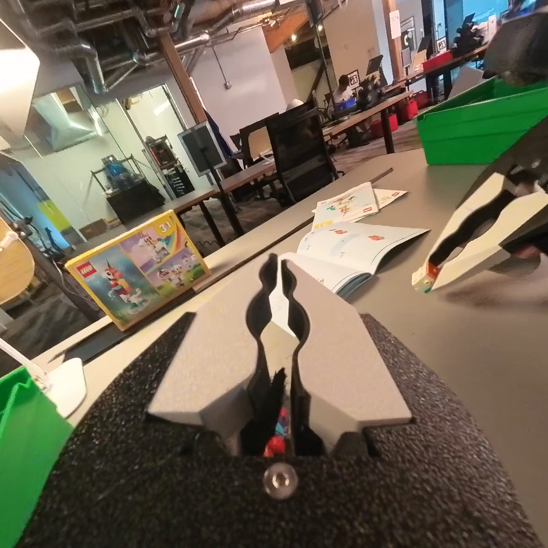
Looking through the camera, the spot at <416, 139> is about 4.175 m away.
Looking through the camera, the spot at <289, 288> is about 0.117 m away.
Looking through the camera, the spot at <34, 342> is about 3.080 m away.
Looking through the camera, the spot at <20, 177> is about 5.115 m away.
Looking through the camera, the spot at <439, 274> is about 0.244 m away.
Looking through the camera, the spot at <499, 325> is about 0.219 m away.
